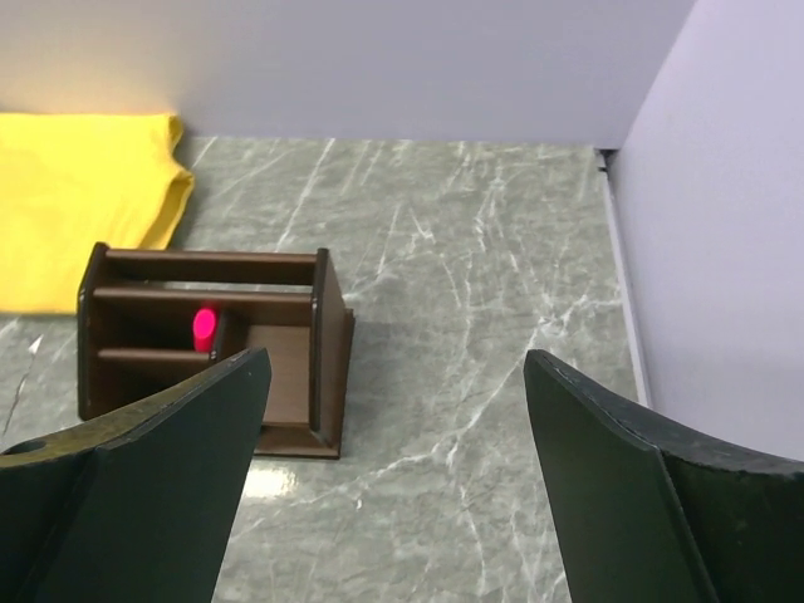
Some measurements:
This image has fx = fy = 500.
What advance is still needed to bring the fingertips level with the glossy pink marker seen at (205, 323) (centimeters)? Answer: 14.5 centimeters in the pointing direction.
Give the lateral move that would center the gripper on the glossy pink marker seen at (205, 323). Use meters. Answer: Around 0.154 meters left.
